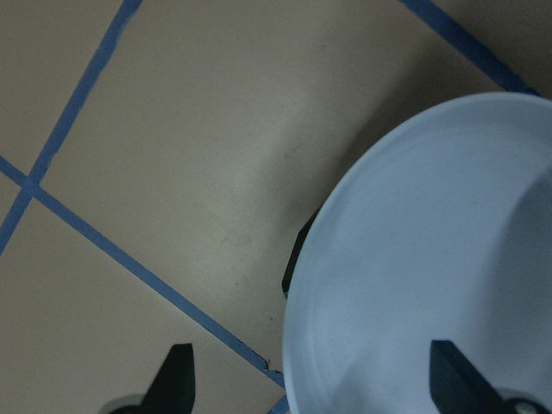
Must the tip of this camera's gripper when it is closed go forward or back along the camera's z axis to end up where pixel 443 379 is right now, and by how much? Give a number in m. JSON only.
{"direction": "back", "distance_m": 0.027}

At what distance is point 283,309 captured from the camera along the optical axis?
26.7 centimetres

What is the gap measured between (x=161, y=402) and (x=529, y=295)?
0.620 ft

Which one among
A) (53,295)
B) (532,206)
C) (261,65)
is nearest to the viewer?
(532,206)

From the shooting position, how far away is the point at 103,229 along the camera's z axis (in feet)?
0.889

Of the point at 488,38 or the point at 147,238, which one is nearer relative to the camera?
the point at 488,38

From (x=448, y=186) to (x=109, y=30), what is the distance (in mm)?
209

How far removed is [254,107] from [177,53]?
0.181 feet

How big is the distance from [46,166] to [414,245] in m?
0.236

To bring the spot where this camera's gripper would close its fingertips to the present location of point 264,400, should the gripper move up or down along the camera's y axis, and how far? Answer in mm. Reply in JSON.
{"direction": "down", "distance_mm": 81}

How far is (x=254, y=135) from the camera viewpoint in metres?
0.239

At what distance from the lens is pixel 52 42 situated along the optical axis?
9.56 inches

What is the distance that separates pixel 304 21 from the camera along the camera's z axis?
219 millimetres

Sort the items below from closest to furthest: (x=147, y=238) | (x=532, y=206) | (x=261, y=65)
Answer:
(x=532, y=206) < (x=261, y=65) < (x=147, y=238)

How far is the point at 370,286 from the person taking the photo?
20.2cm

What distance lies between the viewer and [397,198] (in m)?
0.190

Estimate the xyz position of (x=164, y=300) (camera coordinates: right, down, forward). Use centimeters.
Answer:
(-7.9, 6.4, 27.8)

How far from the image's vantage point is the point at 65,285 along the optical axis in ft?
0.942

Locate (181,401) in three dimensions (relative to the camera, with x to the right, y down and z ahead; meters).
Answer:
(-0.031, 0.062, 0.128)

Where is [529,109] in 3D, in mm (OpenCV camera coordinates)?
(104, -41, 165)

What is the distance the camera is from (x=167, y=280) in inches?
10.78

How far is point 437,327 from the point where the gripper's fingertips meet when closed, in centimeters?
8.8

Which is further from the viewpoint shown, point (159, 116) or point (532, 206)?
point (159, 116)

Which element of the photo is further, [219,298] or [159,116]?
[219,298]

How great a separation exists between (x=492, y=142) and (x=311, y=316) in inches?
4.56

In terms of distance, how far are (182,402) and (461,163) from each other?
155 millimetres

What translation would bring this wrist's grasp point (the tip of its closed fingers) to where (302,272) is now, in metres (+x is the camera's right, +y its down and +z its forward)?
(-0.002, -0.030, 0.015)
